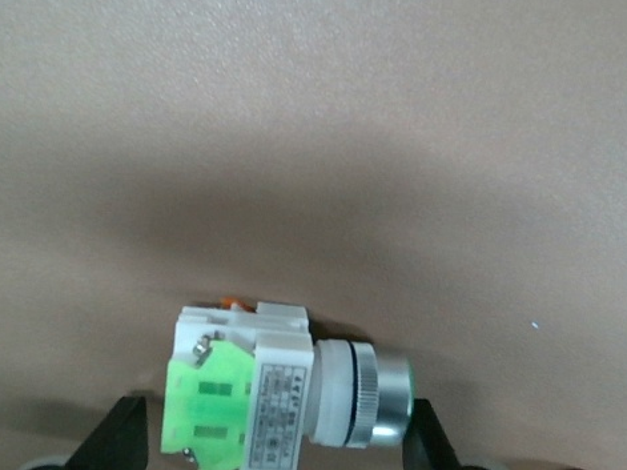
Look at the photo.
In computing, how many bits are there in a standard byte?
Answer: A standard byte has eight bits.
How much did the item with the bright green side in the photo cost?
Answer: The photo can't show what it cost, so I can't tell.
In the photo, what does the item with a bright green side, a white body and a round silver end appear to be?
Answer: It appears to be an electrical panel switch, such as a push-button or selector switch.
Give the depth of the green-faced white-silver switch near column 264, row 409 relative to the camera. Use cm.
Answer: Depth: 12.6 cm.
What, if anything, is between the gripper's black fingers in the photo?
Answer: A green, white and silver switch is between the fingers, with its silver end at or very near the right one.
